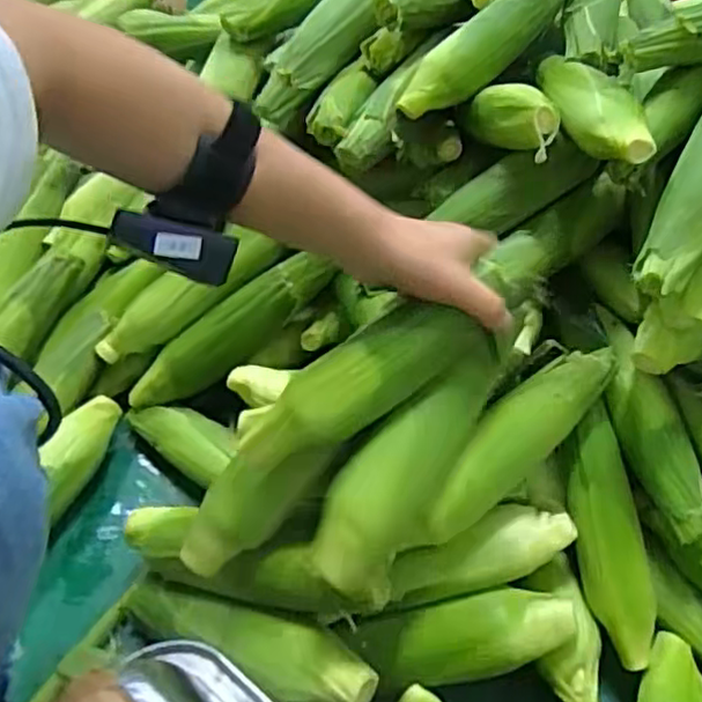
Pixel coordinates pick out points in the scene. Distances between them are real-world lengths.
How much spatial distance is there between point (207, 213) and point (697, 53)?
0.40m

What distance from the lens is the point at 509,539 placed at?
0.56 metres

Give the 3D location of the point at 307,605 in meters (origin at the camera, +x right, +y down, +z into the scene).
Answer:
(-0.025, 0.167, 0.540)

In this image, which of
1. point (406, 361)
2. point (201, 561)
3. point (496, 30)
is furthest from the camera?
point (496, 30)

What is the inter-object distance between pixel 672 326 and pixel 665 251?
81 millimetres

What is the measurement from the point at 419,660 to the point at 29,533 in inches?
13.51

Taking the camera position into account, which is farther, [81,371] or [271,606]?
[81,371]

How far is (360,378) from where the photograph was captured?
1.610ft

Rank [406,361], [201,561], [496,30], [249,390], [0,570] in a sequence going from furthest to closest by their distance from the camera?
1. [249,390]
2. [496,30]
3. [201,561]
4. [406,361]
5. [0,570]

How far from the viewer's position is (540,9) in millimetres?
604

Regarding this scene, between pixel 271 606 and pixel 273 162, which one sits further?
pixel 271 606

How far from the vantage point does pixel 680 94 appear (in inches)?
21.04

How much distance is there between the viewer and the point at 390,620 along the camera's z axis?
568 millimetres

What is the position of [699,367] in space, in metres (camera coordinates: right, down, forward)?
(0.288, 0.014, 0.572)

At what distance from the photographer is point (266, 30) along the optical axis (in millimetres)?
745

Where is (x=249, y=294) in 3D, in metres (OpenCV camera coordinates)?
(-0.094, -0.058, 0.712)

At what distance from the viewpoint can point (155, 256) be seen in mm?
438

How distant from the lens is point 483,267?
0.50 meters

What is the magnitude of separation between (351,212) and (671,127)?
29.2 centimetres

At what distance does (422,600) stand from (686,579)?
0.20m

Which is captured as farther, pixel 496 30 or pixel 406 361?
pixel 496 30

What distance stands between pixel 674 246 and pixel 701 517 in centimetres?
20.9

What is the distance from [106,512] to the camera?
0.73m
